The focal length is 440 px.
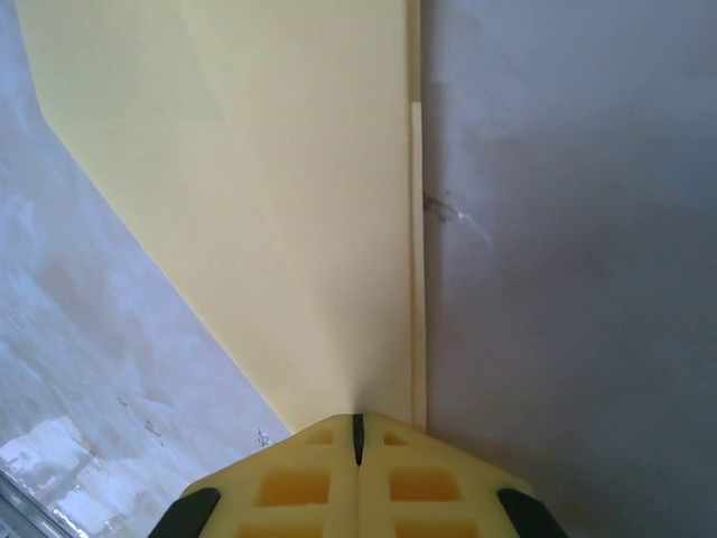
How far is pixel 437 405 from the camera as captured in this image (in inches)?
3.22

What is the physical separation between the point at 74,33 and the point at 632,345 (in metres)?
0.124

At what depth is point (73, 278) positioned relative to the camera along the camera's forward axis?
0.138m

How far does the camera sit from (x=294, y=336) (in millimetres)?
93

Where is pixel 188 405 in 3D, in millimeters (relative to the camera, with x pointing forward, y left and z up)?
(128, 50, -38)

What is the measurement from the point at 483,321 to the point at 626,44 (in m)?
0.041

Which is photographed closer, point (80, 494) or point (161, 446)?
point (161, 446)

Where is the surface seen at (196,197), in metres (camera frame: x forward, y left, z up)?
(0.094, 0.035, 0.016)

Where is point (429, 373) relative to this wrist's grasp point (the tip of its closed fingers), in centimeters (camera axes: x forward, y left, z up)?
(-1.3, -1.2, 1.7)

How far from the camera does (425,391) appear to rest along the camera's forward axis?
0.081 m

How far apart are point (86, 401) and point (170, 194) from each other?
0.373ft

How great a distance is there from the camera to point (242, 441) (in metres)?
0.120

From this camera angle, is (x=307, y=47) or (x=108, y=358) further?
(x=108, y=358)

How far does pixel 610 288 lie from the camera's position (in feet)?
0.196

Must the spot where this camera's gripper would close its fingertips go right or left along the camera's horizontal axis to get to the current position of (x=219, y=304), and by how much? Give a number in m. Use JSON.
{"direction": "left", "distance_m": 0.034}

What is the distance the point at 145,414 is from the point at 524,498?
0.127 m

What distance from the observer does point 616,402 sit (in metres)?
0.065

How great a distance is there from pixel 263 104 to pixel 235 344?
5.7cm

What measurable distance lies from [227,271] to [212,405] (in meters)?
0.045

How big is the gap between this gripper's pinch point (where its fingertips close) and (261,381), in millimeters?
29

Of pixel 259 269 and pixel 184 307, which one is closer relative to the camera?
pixel 259 269

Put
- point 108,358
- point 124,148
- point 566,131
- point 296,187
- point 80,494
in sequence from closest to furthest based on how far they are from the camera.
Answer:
1. point 566,131
2. point 296,187
3. point 124,148
4. point 108,358
5. point 80,494

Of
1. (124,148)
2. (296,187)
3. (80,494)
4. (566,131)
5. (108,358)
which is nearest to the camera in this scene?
(566,131)

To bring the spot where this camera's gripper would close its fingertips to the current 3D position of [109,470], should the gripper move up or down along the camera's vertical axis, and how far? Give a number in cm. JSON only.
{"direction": "down", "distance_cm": 4.5}

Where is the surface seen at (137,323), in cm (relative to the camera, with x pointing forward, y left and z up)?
(12.7, 6.4, -1.4)

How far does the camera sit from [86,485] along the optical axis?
201 mm

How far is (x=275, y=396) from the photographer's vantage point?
104mm
